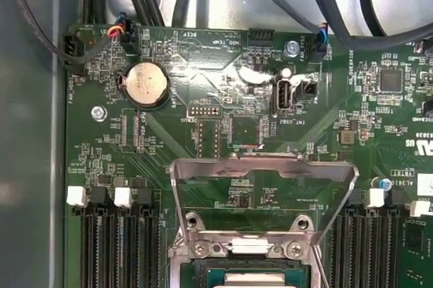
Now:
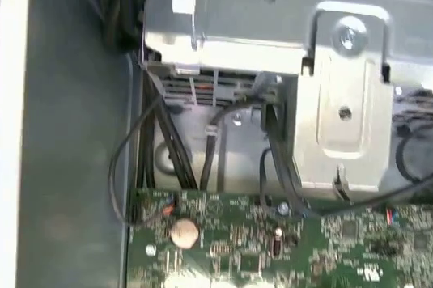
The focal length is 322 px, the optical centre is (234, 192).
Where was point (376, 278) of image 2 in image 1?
out of view
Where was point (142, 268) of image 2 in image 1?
[89, 145]
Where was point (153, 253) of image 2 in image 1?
[102, 117]
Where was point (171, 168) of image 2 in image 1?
[130, 9]
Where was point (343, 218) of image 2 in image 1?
[381, 64]
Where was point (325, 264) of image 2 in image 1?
[358, 131]
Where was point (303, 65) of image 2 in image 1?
out of view
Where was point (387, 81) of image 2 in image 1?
out of view
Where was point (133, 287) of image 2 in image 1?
[75, 170]
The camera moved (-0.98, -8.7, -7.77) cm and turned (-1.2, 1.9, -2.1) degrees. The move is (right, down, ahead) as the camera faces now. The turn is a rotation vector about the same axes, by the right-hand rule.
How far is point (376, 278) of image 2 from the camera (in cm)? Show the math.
In image 1: out of view, so can't triangulate
Depth ≈ 24.7 cm
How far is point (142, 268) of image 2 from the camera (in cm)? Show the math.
In image 1: (89, 145)
Lens distortion: small
Corrected for the turn = (89, 145) rotated by (1.2, -1.9, 2.1) degrees = (77, 132)
Disparity in y = 132 − 268 = -136 px
Pixels from centre = 132 − 192 = -60 px
Depth = (focal length × move down − pixels from centre × move ahead) / disparity = (322 × (-8.7) − (-60) × (-7.77)) / (-136) = (-2801.4 − 466.2) / (-136) = -3267.6 / (-136) = 24.0 cm
